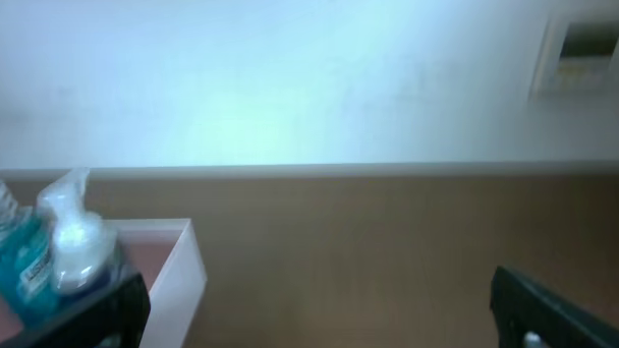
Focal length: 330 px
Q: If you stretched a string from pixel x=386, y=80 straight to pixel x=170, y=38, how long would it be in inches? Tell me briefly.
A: A straight line from pixel x=386, y=80 to pixel x=170, y=38 would be 15.2 inches long.
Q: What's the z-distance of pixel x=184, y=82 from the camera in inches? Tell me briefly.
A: The distance between the lens and pixel x=184, y=82 is 24.0 inches.
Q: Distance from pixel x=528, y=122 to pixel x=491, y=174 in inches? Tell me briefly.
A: The distance separating pixel x=491, y=174 and pixel x=528, y=122 is roughly 4.6 inches.
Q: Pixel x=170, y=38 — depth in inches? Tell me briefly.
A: The range from the camera to pixel x=170, y=38 is 22.5 inches.
